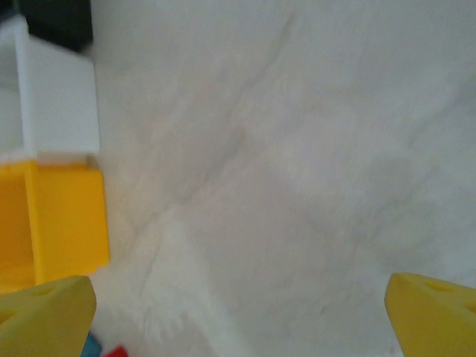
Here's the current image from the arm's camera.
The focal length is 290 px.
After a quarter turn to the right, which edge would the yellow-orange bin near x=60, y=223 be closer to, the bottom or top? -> top
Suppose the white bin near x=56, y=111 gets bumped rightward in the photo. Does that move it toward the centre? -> yes
